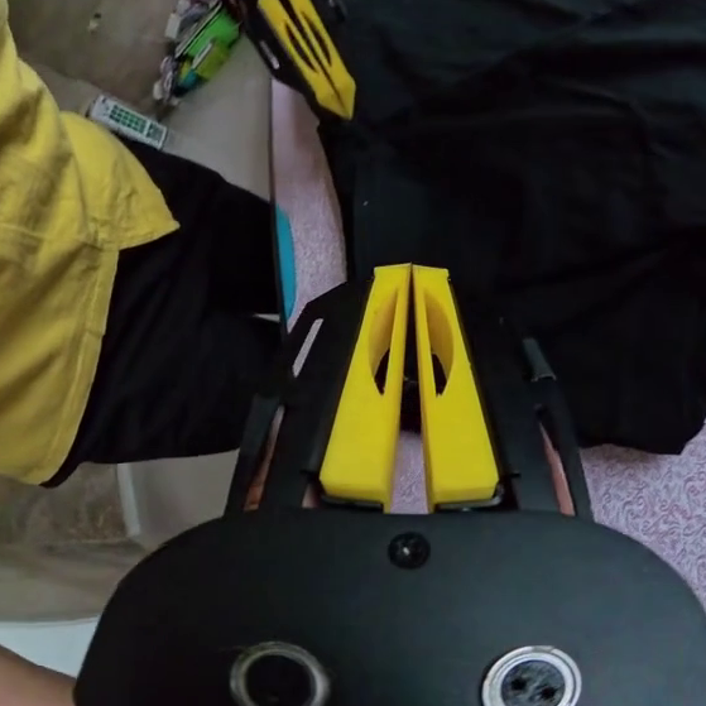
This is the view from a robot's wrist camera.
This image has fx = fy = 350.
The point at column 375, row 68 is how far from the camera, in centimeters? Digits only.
26.7

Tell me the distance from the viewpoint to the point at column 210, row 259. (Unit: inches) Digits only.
14.3

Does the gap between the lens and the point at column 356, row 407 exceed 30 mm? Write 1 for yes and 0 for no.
1

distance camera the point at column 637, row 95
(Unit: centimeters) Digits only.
13.0

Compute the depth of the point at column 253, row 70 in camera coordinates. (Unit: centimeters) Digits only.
142.6

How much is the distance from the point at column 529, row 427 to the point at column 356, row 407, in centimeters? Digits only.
3.7

